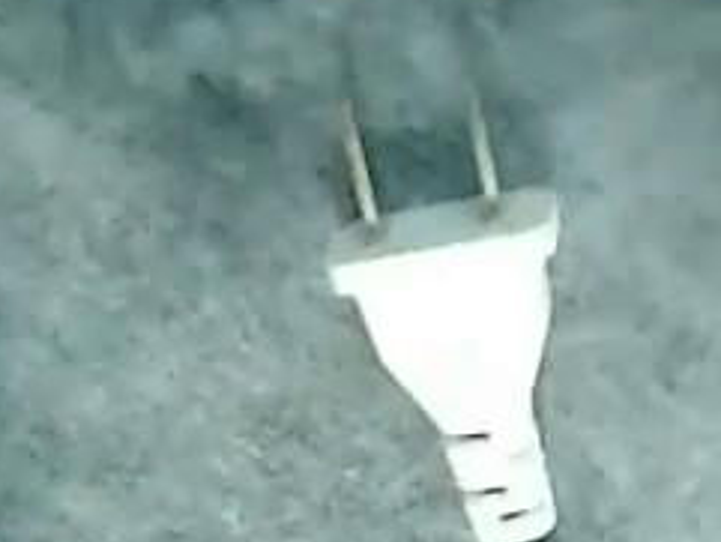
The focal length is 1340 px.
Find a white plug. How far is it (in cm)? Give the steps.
Position in the image: (450, 282)
Edge pixels: (365, 323), (548, 325)
Size in the image = √((548 − 365)² + (325 − 323)²) = 183 px
Physical size ≈ 1.9 cm
Distance from the camera = focal length × physical size ÷ size in the image = 1340 × 1.9 ÷ 183 = 13.9 cm
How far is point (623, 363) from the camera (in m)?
0.150
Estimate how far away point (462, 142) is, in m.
0.139
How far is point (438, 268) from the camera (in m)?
0.136
